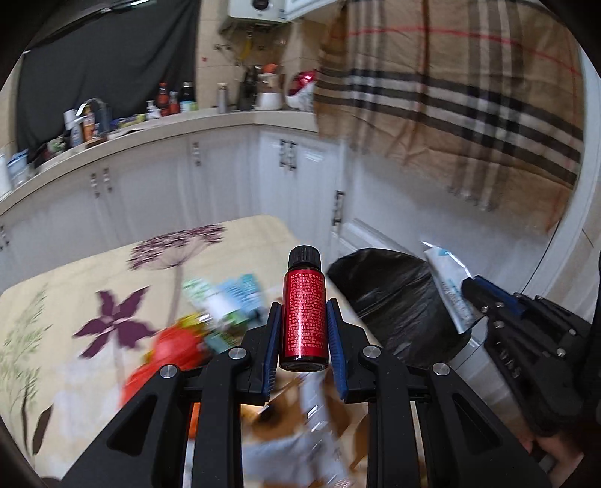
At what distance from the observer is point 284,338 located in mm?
100

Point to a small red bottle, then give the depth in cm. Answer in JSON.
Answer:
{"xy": [304, 315], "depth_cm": 10.5}

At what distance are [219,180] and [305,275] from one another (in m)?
1.072

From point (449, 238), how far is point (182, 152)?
1.044 metres

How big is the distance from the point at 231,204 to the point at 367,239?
2.579 ft

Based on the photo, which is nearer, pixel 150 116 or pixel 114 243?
pixel 114 243

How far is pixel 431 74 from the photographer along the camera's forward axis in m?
0.272

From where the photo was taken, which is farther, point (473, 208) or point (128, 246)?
point (473, 208)

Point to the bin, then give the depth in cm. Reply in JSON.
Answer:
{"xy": [398, 300], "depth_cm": 43.9}

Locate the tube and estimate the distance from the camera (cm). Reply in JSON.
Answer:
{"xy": [449, 289], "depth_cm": 17.0}

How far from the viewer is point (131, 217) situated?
0.853 m

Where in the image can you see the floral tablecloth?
[94, 285]

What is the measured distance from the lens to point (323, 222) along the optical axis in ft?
2.638

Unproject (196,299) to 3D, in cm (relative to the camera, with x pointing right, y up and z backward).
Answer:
(-11.0, -4.9, -21.6)

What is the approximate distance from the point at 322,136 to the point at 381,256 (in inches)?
12.83

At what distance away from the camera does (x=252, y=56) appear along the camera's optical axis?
1125 mm

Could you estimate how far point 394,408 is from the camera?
1.91 inches

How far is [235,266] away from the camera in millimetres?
291

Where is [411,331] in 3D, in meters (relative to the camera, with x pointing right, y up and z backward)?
(0.215, -0.159, -0.406)

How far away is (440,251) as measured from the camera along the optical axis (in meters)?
0.184

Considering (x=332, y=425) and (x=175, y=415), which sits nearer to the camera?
(x=175, y=415)
